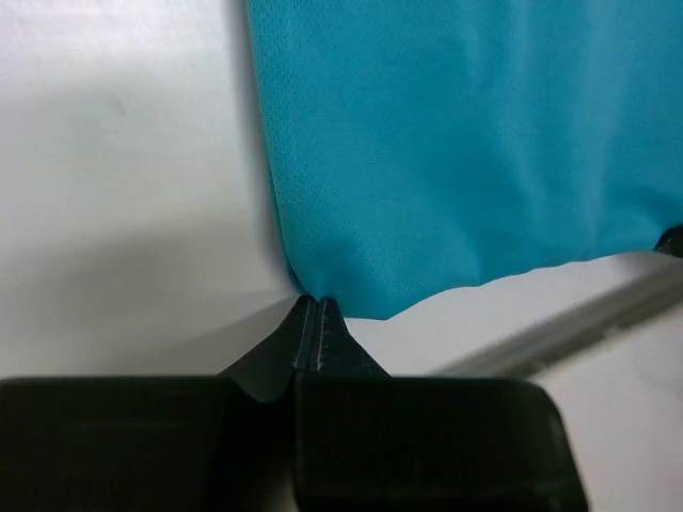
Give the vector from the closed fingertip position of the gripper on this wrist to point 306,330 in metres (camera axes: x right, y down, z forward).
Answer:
(-0.002, 0.001, -0.041)

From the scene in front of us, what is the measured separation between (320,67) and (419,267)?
0.08 metres

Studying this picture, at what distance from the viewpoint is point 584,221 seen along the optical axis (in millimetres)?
191

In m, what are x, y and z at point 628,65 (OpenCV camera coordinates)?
(0.131, -0.086, 0.184)

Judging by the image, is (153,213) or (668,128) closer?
(153,213)

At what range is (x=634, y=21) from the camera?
0.587 ft

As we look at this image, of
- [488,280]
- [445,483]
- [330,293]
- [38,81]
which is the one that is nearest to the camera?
[445,483]

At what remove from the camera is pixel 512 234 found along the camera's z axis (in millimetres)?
178

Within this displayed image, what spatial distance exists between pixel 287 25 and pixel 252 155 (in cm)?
4.0

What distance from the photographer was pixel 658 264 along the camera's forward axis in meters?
0.26

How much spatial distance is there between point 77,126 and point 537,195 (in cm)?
16.8

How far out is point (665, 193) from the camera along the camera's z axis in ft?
0.68

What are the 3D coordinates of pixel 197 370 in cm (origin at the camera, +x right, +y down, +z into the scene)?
(-4.7, 3.9, 14.6)

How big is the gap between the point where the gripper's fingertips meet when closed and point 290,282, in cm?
1.4

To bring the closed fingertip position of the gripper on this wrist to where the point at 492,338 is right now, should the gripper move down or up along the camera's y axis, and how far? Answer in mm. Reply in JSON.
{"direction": "down", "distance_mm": 23}

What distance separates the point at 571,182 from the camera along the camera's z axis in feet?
0.60

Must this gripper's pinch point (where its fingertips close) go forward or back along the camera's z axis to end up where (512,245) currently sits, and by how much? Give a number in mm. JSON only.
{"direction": "forward", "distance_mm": 32}

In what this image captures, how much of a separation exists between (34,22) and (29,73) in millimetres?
12

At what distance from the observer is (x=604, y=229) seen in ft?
0.67

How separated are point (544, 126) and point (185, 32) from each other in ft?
0.46

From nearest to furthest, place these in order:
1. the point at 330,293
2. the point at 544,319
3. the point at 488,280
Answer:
the point at 330,293
the point at 488,280
the point at 544,319

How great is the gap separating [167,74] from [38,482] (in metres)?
0.11

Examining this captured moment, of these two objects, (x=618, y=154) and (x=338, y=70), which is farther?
(x=618, y=154)

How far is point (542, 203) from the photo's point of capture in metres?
0.18

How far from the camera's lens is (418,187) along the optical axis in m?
0.16

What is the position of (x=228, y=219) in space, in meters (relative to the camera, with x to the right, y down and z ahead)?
(-0.034, -0.013, 0.135)

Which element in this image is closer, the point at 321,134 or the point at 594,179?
the point at 321,134
